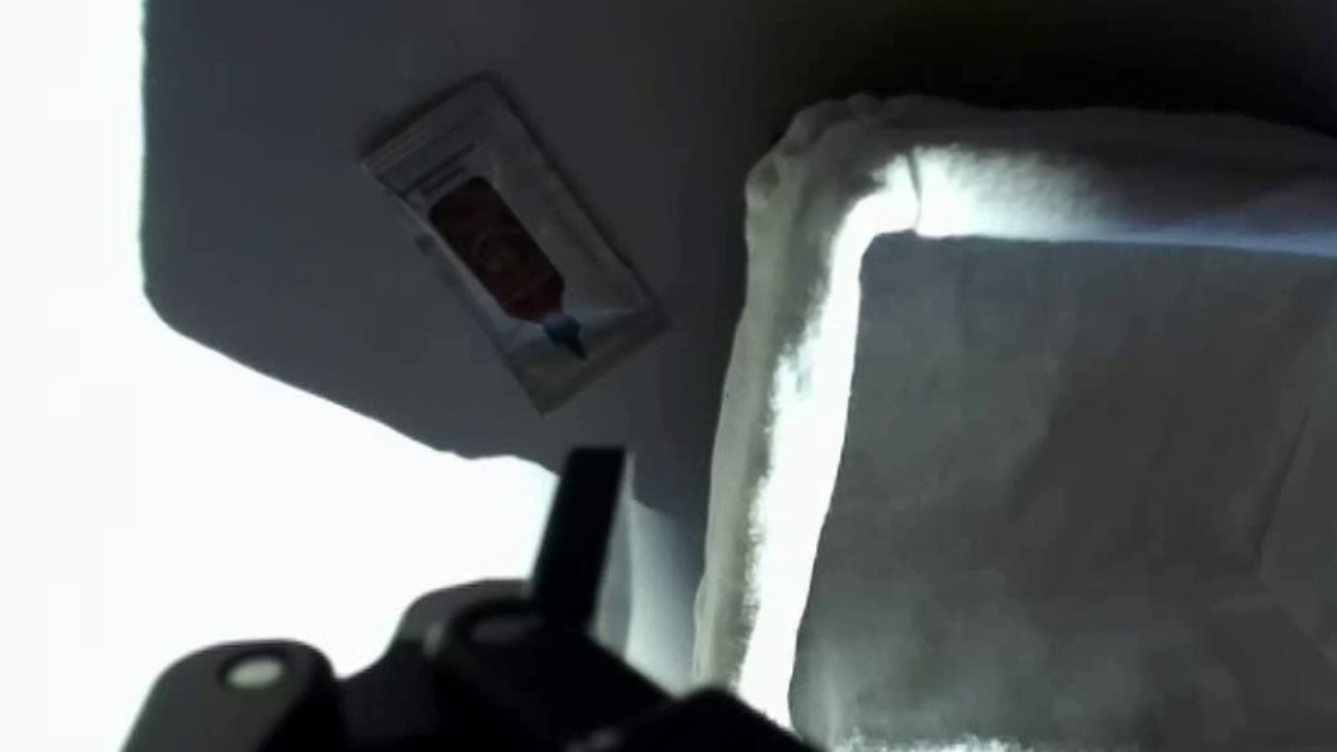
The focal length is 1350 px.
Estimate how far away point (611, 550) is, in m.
0.135
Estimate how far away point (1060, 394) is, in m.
0.337
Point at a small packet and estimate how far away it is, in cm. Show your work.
Location: (558, 300)
Edge pixels: (422, 116), (606, 368)
Apparent span = √((606 − 422)² + (368 − 116)²) = 312 px
True span ≈ 7.4 cm
Distance from the camera = focal length × true span ÷ apparent span = 1350 × 7.4 ÷ 312 = 32.0 cm
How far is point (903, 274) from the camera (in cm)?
31.8
